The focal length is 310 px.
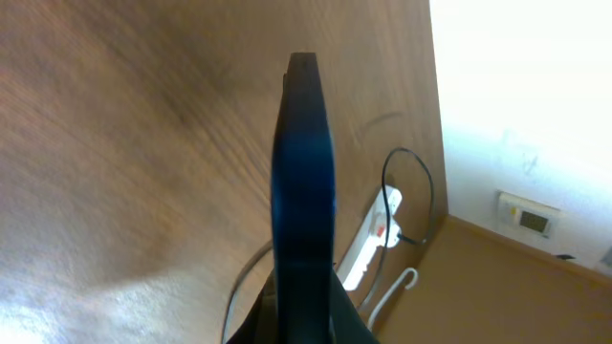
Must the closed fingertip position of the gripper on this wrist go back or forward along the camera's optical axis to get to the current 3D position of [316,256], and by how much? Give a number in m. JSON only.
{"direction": "back", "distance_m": 0.033}

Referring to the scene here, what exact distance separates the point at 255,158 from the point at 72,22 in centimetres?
19.2

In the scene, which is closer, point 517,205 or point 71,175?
point 71,175

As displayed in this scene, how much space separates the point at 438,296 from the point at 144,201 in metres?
0.856

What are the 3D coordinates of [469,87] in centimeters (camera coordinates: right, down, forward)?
(30.2, -15.9, 57.4)

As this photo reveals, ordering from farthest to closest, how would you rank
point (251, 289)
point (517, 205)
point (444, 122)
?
point (517, 205) → point (444, 122) → point (251, 289)

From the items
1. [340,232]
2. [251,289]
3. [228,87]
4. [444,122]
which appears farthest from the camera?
[444,122]

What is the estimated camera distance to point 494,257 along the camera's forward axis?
2.857 feet

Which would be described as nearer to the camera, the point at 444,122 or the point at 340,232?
the point at 340,232

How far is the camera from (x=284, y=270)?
6.3cm

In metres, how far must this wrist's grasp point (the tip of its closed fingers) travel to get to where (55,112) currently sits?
0.213

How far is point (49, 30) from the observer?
190 millimetres

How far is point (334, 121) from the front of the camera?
421mm

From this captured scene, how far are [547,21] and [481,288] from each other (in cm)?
68.5

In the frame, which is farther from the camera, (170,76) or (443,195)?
(443,195)

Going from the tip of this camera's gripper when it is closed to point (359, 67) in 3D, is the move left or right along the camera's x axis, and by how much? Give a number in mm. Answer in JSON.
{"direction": "right", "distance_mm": 72}

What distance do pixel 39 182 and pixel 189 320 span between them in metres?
0.218

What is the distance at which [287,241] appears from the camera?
6.1 centimetres

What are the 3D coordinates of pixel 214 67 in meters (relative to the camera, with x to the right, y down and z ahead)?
(-0.082, -0.094, 0.275)

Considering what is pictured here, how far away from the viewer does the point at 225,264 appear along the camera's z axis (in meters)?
0.362

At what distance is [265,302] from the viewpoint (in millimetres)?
70

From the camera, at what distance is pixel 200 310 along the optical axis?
357 millimetres

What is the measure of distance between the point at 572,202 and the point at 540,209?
7.4cm

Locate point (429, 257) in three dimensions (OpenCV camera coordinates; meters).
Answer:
(0.375, 0.259, 0.943)

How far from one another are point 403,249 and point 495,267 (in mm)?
295

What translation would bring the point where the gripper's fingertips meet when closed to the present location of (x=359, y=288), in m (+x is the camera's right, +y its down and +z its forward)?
(0.113, 0.214, 0.569)

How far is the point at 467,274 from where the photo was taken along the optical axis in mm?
875
